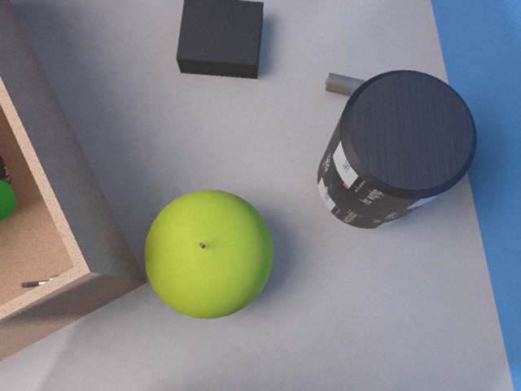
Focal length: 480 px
The box at 221,37: less than 0.7 metres from camera? Write 1 for yes and 0 for no.
1

Estimate the real-world distance between the can at 396,148 and the box at 221,37. Roughly is fine.
The distance is about 0.18 metres.

Tell me the distance from the viewpoint to the can at 396,148. Roughly is fine.
The depth is 0.25 metres.

How far does the point at 67,278 lie from the point of view of this shot? Roughly is fine.
Looks like 0.23 metres.

Is the point at 50,290 or the point at 140,383 the nearer one?
The point at 50,290 is closest.

Which one is deeper in the image, the point at 378,227 or the point at 418,98?
I'd go with the point at 378,227.

Checking: how far is the point at 388,72 from my camera right now? Roughly is fine.
Roughly 0.26 metres.

